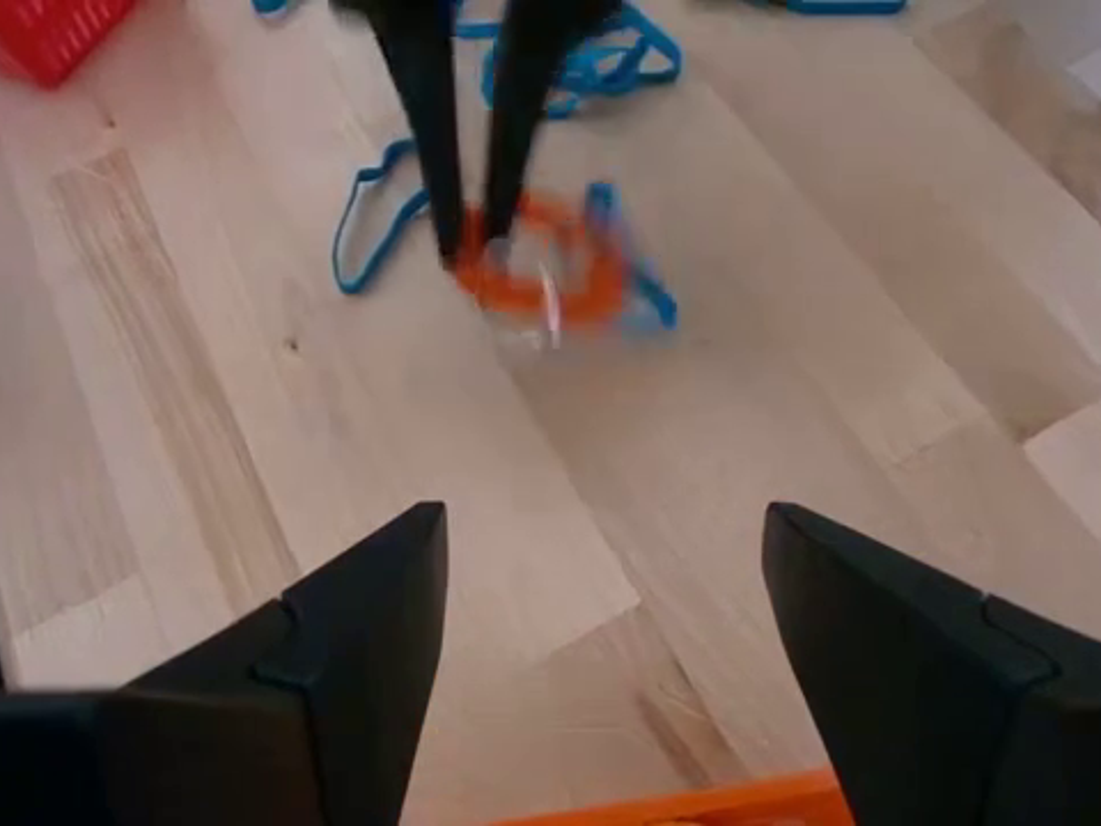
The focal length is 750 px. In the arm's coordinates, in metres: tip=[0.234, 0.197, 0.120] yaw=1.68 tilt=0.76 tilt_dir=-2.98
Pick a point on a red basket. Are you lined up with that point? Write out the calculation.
Red basket: pixel (21, 35)
Going straight down, the gripper lands at: (600, 634)
Offset right in the picture ≈ -0.230 m
Offset up in the picture ≈ 0.231 m
Picture right, in the arm's axes = (cos(yaw), sin(yaw)) = (cos(1.68), sin(1.68)) = (-0.109, 0.994)
Picture up, in the arm's axes = (-sin(yaw), cos(yaw)) = (-0.994, -0.109)
Move = offset right × picture right + offset up × picture up = -0.230 × (-0.109, 0.994) + 0.231 × (-0.994, -0.109) = (-0.205, -0.254) m
New position = tip + move = (0.234, 0.197) + (-0.205, -0.254) = (0.029, -0.057) m
Distance to move = √((-0.205)² + (-0.254)²) = 0.326 m
Lined up (within 0.02 m)? 0.326 ≥ 0.02, so no
